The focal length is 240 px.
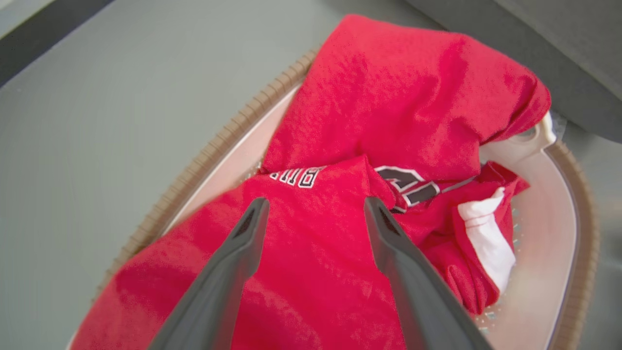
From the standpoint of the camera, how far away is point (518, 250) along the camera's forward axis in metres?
0.183

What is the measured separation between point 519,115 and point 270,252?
17.9 cm

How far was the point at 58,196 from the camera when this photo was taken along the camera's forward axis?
10.74 inches

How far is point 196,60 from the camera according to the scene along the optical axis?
1.114ft

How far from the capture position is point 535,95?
135 mm

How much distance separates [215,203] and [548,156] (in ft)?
0.760

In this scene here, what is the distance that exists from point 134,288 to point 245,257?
0.079m

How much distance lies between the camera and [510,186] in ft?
0.513

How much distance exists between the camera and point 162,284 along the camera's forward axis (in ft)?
0.387

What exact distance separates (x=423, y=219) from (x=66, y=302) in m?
0.375

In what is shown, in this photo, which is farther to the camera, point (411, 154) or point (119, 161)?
point (119, 161)

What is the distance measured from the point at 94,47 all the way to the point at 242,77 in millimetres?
225

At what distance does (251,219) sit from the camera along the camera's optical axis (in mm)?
90

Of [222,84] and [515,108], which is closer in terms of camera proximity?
[515,108]

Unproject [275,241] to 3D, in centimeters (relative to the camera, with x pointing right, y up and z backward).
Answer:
(-2.5, -3.8, -16.2)

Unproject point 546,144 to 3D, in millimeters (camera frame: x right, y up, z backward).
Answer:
(159, 28, -155)

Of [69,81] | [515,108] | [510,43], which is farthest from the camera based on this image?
[69,81]

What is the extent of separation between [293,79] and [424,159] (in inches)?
4.19

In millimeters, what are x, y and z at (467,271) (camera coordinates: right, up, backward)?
(102, -57, -154)

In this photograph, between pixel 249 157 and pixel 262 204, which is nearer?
pixel 262 204

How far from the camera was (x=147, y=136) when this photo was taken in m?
0.303

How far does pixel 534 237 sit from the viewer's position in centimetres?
17.5

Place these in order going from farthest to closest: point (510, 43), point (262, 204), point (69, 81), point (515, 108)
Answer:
point (69, 81)
point (510, 43)
point (515, 108)
point (262, 204)
